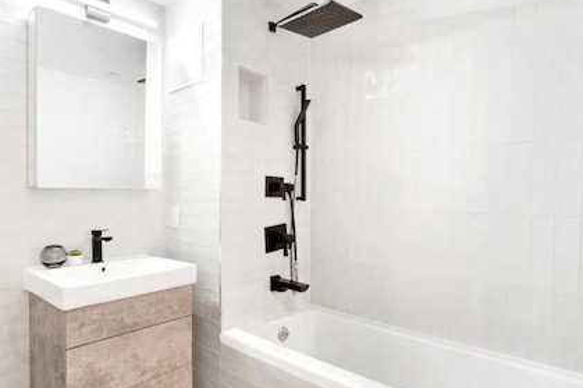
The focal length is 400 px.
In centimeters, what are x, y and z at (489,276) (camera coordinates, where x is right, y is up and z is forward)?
(93, -39, 206)

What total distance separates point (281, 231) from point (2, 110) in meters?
1.62

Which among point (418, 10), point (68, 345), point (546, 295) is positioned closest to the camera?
point (68, 345)

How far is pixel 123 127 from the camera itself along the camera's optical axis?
2125 mm

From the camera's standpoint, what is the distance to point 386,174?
7.85 ft

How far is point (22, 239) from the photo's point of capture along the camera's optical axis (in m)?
1.74

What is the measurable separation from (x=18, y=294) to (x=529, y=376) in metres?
2.32

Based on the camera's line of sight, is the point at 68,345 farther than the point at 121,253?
No

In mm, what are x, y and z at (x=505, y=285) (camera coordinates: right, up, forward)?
(985, -429, 2020)

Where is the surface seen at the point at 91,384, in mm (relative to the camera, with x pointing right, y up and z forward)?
(-830, -787, 1572)

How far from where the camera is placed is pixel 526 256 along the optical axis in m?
1.96

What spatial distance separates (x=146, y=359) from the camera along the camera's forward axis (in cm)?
177

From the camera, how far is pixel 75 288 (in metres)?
1.50

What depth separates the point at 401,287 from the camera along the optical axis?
2354 millimetres

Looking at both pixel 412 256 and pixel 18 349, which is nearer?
pixel 18 349

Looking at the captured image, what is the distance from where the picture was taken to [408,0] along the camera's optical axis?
7.51 ft

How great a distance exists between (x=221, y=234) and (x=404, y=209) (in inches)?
40.2

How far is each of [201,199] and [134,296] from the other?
0.67 meters

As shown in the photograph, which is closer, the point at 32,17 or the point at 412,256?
the point at 32,17

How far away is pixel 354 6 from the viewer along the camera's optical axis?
8.20 feet

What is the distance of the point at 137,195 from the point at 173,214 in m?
0.24

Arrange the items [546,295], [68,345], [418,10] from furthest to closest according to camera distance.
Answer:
[418,10] → [546,295] → [68,345]

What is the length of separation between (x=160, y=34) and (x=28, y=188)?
122 centimetres
